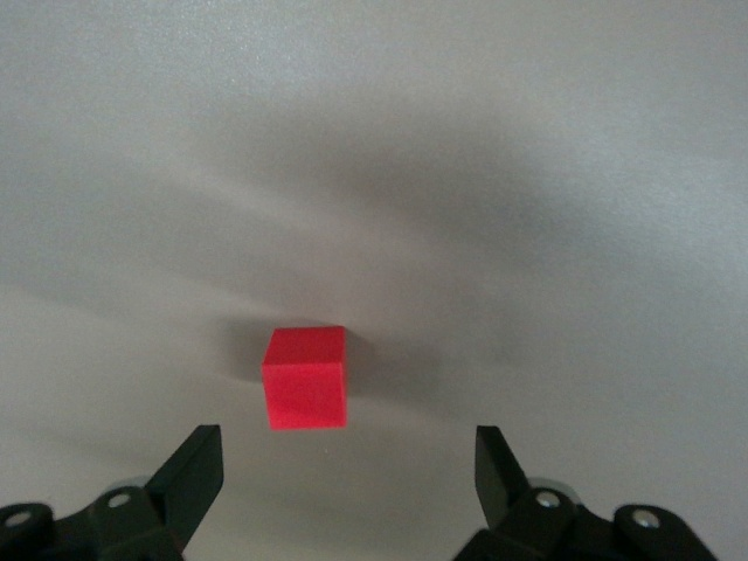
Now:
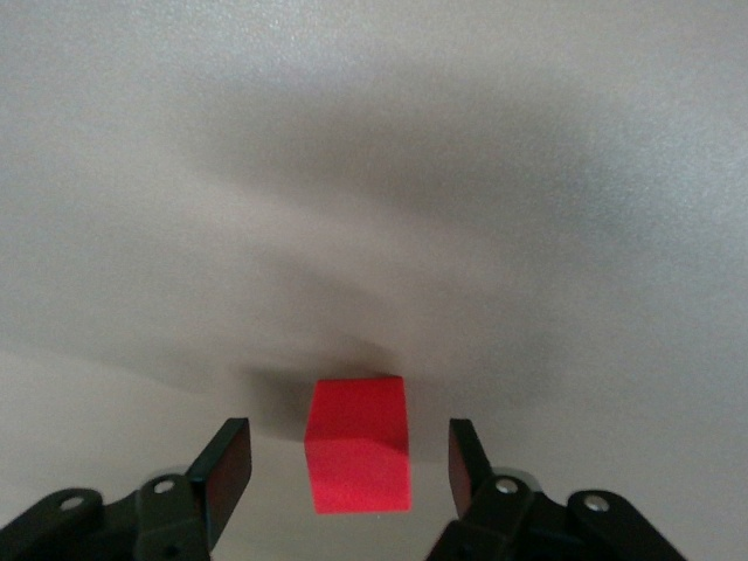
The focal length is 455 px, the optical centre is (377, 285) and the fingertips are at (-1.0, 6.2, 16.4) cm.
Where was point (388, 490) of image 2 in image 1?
[328, 410]
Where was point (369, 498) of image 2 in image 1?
[313, 416]
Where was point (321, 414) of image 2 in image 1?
[276, 351]
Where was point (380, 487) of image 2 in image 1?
[321, 408]
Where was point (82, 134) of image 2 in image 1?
[91, 124]
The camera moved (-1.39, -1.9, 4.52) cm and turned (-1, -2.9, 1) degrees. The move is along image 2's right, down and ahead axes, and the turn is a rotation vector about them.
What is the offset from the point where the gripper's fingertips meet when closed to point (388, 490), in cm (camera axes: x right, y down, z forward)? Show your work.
In image 1: (328, 410)
Lens distortion: small
Corrected for the turn = (328, 410) rotated by (1, 2.9, -1) degrees = (353, 402)
Disparity in y = 402 − 490 = -88 px
Pixels from centre = 402 − 285 = 117 px
Depth = (focal length × move down − pixels from centre × move ahead) / disparity = (455 × (-1.9) − 117 × 4.52) / (-88) = (-864.5 − 528.84) / (-88) = -1393.34 / (-88) = 15.8 cm
Right of the camera = (x − centre x) × depth / focal length = (388 − 377) × 15.8 / 455 = 0.4 cm
Down from the camera = (y − centre y) × depth / focal length = (490 − 285) × 15.8 / 455 = 7.1 cm
Offset = (right, down, depth) − fingertips = (0.4, 7.1, 15.8) − (-1.0, 6.2, 16.4) = (1.4, 0.9, -0.6) cm
Between the fingers? yes
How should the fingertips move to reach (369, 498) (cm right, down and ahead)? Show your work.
In image 1: (313, 416)
Lens distortion: small
Corrected for the turn = (313, 416) rotated by (1, 2.9, -1) degrees = (339, 408)
Disparity in y = 408 − 498 = -90 px
Pixels from centre = 408 − 285 = 123 px
Depth = (focal length × move down − pixels from centre × move ahead) / disparity = (455 × (-1.9) − 123 × 4.52) / (-90) = (-864.5 − 555.96) / (-90) = -1420.46 / (-90) = 15.8 cm
Right of the camera = (x − centre x) × depth / focal length = (369 − 377) × 15.8 / 455 = -0.3 cm
Down from the camera = (y − centre y) × depth / focal length = (498 − 285) × 15.8 / 455 = 7.4 cm
Offset = (right, down, depth) − fingertips = (-0.3, 7.4, 15.8) − (-1.0, 6.2, 16.4) = (0.7, 1.2, -0.6) cm
Between the fingers? maybe
